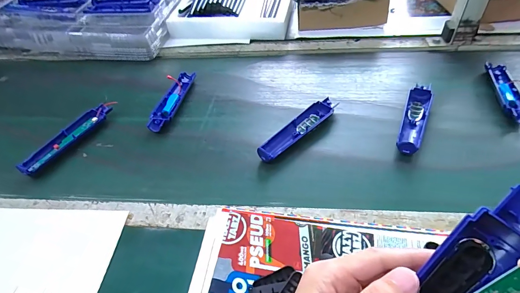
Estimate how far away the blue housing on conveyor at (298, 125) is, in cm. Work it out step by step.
Opposite edges: (260, 158), (331, 102)
Real span ≈ 14.7 cm
Apparent span = √((331 - 260)² + (158 - 102)²) = 90 px
Focal length ≈ 310 px
Distance = focal length · real span / apparent span = 310 · 14.7 / 90 = 50.6 cm
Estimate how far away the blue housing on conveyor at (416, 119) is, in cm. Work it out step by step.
Opposite edges: (423, 85), (406, 154)
Real span ≈ 11.5 cm
Apparent span = √((423 - 406)² + (154 - 85)²) = 71 px
Distance = focal length · real span / apparent span = 310 · 11.5 / 71 = 50.2 cm
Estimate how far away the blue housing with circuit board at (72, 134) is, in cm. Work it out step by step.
Opposite edges: (22, 173), (115, 101)
Real span ≈ 20.3 cm
Apparent span = √((115 - 22)² + (173 - 101)²) = 118 px
Distance = focal length · real span / apparent span = 310 · 20.3 / 118 = 53.3 cm
